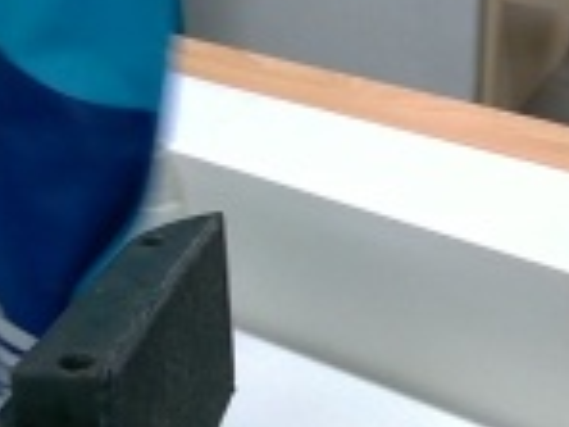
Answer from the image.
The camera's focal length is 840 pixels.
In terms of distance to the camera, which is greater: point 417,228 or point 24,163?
point 417,228
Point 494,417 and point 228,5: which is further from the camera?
point 228,5
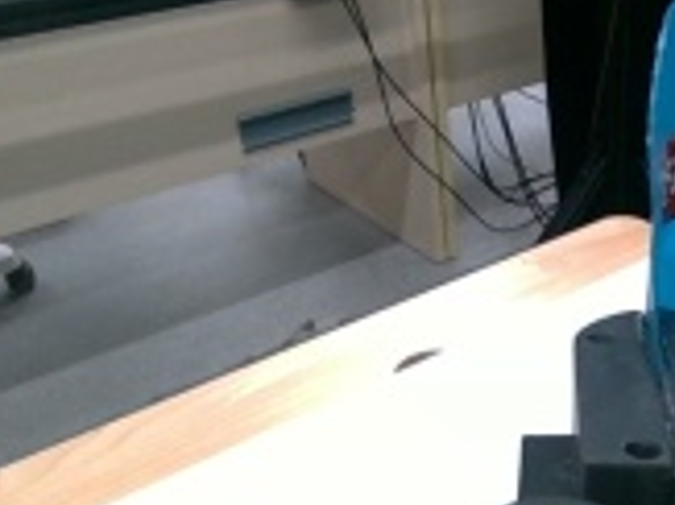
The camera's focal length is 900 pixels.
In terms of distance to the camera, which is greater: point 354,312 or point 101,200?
point 354,312
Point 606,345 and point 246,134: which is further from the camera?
point 246,134
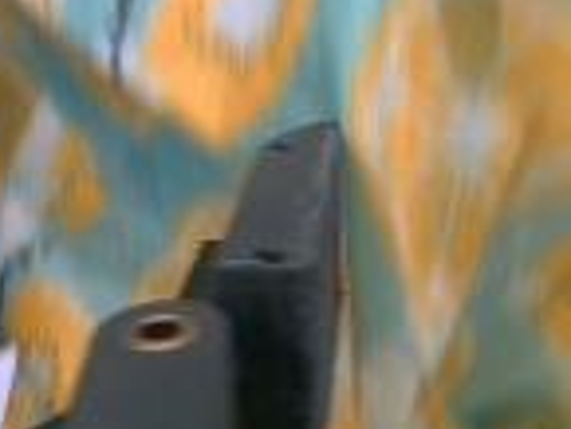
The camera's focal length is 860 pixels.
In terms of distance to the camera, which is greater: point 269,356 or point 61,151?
point 61,151
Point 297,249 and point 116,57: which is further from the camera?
point 116,57
